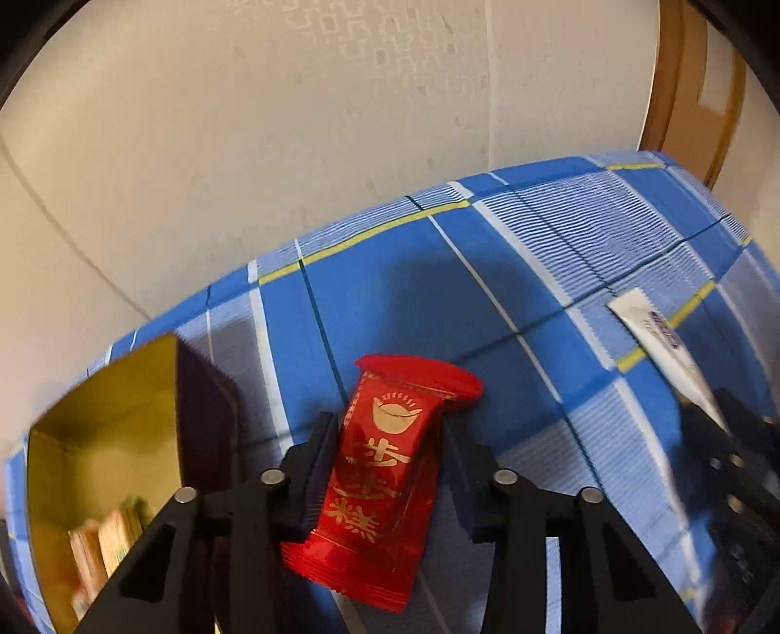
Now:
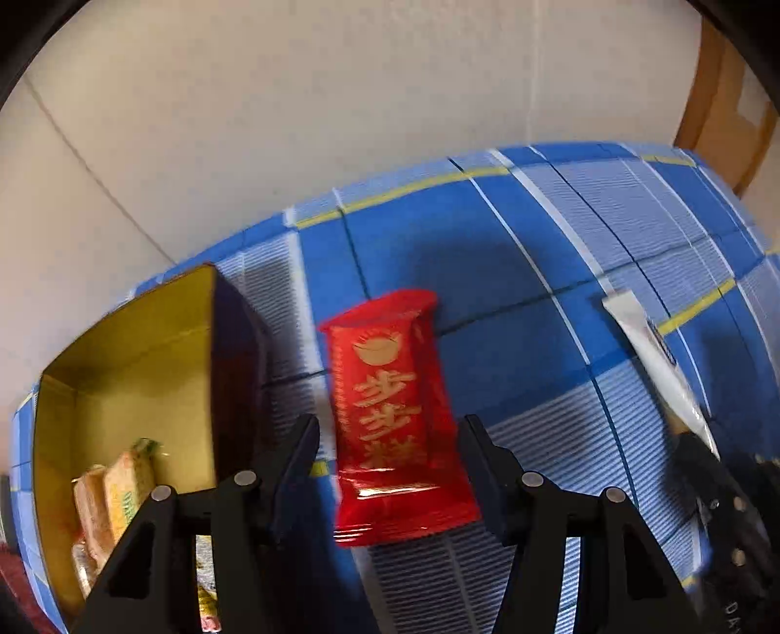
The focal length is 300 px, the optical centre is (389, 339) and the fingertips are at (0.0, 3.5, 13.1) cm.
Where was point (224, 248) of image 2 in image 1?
[190, 308]
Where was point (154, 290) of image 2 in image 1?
[123, 359]
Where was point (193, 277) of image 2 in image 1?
[158, 345]
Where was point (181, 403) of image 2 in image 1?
[159, 464]
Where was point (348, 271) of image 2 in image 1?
[310, 329]
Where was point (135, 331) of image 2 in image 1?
[113, 393]
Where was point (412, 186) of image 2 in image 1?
[371, 230]
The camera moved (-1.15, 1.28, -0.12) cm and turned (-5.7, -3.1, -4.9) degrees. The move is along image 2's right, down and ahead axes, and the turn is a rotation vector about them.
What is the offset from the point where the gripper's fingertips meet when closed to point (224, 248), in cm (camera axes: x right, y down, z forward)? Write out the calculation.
Match in image 1: (190, 308)
Lens distortion: too large to triangulate
Estimated depth ≈ 20.0 cm
Right of the camera ≈ -12.8 cm
Down from the camera ≈ -7.1 cm
Offset = (right, down, depth) - fingertips = (-12.8, -7.1, 20.0) - (0.0, 3.5, 13.1) = (-12.8, -10.6, 6.9) cm
If I closed now, would that point be between the fingertips? no
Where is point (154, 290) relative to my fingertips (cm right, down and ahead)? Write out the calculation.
Match in image 1: (123, 359)
Lens distortion: too large to triangulate
Estimated depth ≈ 13.6 cm
Right of the camera ≈ -14.0 cm
Down from the camera ≈ -2.9 cm
Offset = (right, down, depth) - fingertips = (-14.0, -2.9, 13.6) - (0.0, 3.5, 13.1) = (-14.0, -6.4, 0.5) cm
If I closed now, would that point be between the fingertips? no
